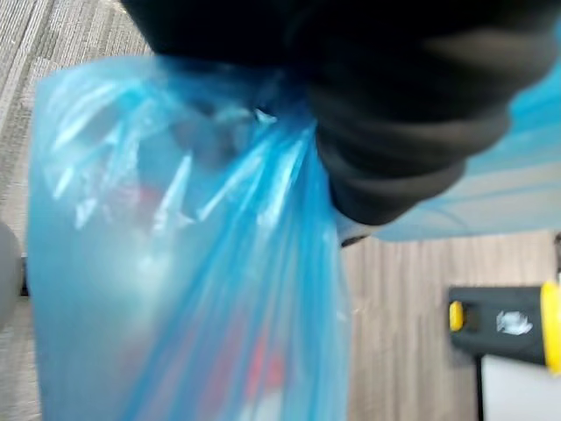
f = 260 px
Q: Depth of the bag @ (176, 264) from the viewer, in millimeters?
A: 79
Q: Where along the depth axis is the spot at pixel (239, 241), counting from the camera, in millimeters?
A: 78
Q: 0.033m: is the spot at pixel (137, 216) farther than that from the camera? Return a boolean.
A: true
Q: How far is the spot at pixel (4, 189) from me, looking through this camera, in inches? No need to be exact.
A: 18
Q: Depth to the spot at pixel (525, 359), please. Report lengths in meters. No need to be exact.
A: 1.03
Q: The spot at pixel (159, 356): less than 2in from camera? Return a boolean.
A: false
